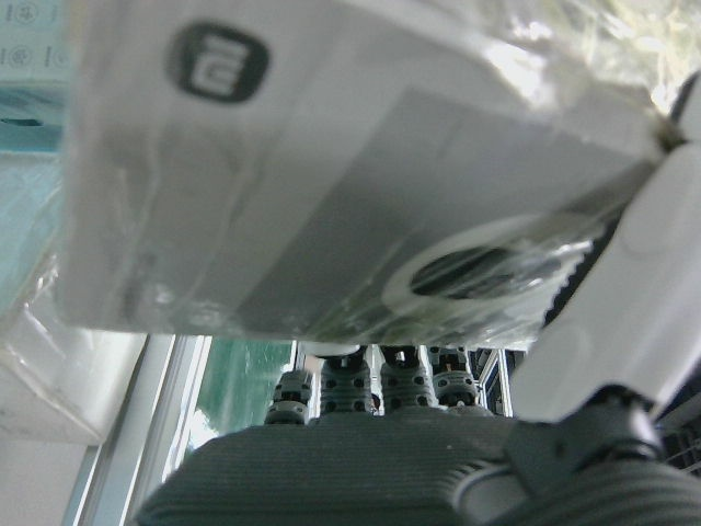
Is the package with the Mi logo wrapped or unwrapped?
Wrapped in clear plastic
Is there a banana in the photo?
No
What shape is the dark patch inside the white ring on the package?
Oval
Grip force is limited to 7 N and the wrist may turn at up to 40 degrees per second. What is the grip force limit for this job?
7 N
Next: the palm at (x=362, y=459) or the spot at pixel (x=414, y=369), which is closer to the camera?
palm at (x=362, y=459)
